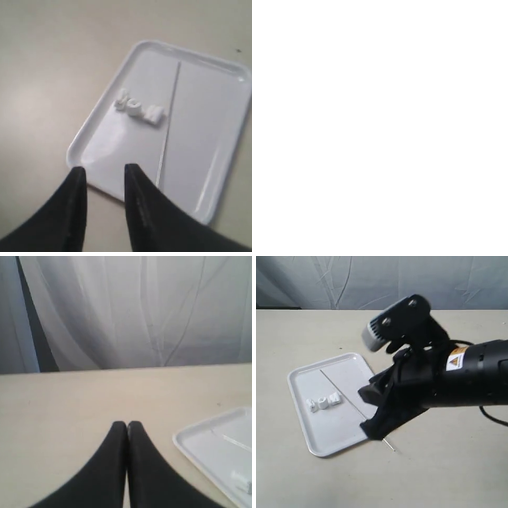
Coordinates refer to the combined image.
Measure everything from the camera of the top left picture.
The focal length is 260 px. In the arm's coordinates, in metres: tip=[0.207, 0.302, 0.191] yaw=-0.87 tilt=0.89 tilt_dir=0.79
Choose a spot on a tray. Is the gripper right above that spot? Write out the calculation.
Tray: pixel (232, 112)
Where the gripper would land: (119, 236)
Offset right in the image ≈ 0.163 m
Offset up in the image ≈ 0.158 m
Image right, in the arm's axes = (cos(yaw), sin(yaw)) = (cos(-0.87), sin(-0.87)) = (0.645, -0.764)
Image up, in the arm's axes = (-sin(yaw), cos(yaw)) = (0.764, 0.645)
Move = offset right × image right + offset up × image up = 0.163 × (0.645, -0.764) + 0.158 × (0.764, 0.645) = (0.226, -0.023) m
New position = tip + move = (0.207, 0.302) + (0.226, -0.023) = (0.433, 0.279) m
Distance to move = √(0.226² + (-0.023)²) = 0.227 m
Lined up (within 0.02 m)? 0.227 ≥ 0.02, so no
